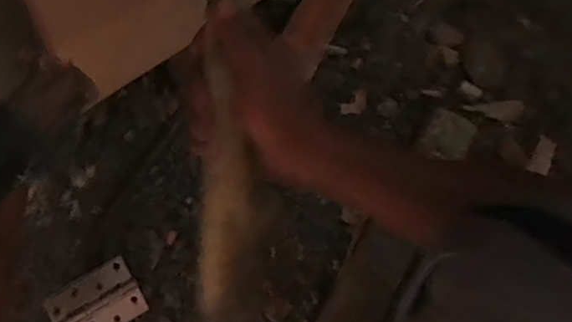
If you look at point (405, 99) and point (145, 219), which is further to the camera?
point (405, 99)

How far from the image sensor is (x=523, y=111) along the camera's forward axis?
2.450 ft

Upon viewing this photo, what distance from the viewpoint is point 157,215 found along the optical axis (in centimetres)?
61.4

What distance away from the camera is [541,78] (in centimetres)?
75.0

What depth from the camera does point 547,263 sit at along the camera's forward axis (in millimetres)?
253

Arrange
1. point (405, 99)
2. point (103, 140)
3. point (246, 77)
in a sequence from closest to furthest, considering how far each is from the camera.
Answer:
point (246, 77), point (103, 140), point (405, 99)

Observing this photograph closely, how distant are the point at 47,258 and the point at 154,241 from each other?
124 millimetres

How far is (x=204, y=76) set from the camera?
1.107 feet

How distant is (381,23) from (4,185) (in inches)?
22.00

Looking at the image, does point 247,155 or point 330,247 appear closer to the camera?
point 247,155

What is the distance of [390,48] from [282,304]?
1.181 feet

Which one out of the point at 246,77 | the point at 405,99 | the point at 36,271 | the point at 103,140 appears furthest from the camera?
the point at 405,99

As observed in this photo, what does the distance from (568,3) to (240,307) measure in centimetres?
64.4

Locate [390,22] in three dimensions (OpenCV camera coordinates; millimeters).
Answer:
(137, -190, 709)

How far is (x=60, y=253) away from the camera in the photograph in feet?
1.833

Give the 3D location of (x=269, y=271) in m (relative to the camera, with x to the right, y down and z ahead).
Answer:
(-0.023, 0.131, 0.624)

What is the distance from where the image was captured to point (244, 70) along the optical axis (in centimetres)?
33.9

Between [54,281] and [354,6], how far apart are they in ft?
1.657

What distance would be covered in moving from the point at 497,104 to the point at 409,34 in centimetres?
15.0

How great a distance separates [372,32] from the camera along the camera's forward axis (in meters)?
0.697

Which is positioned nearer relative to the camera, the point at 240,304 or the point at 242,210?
the point at 242,210

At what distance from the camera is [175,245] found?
612 mm

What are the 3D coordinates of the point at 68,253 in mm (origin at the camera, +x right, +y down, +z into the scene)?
(-251, 106, 562)
